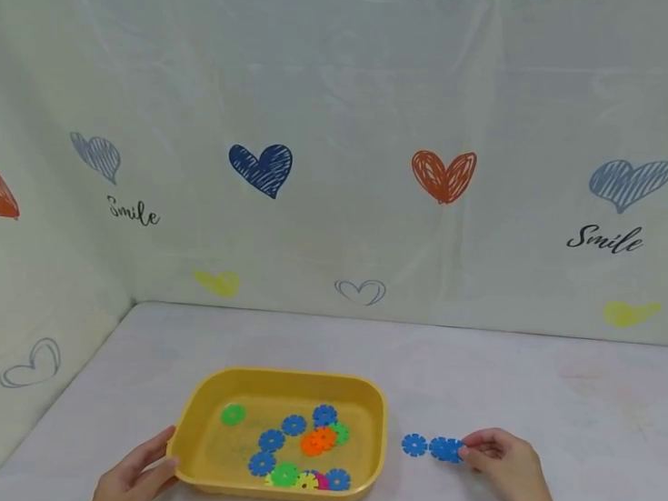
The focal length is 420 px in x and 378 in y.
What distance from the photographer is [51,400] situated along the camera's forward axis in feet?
1.923

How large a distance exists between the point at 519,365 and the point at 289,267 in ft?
1.292

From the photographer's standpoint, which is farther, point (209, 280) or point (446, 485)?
point (209, 280)

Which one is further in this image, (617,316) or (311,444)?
(617,316)

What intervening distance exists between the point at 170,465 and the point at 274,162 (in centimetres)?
38.3

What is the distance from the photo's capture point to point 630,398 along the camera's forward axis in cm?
56.3

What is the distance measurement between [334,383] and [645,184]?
444mm

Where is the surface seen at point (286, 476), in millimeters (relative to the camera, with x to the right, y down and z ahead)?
(-57, 298, 483)

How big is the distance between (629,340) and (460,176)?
45.2 cm

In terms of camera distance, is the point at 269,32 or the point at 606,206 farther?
the point at 606,206

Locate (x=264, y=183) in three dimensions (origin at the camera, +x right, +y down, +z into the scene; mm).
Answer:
(-85, -89, 529)

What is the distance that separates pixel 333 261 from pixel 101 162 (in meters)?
0.321

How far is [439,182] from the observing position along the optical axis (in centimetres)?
49.4

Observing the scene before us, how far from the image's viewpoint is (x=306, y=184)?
52.4cm

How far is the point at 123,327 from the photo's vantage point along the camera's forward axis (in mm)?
710

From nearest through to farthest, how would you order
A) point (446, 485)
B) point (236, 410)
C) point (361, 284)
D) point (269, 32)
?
point (269, 32) → point (446, 485) → point (236, 410) → point (361, 284)

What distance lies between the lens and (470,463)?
1.449 ft

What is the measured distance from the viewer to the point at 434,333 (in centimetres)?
69.1

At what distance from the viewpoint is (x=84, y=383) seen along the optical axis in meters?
0.619

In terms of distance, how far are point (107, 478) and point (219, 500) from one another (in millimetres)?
126

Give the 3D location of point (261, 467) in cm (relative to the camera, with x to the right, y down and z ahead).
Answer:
(-8.8, 29.3, 49.7)

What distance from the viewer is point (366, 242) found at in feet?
1.901

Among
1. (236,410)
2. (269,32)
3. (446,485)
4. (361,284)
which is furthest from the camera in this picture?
(361,284)
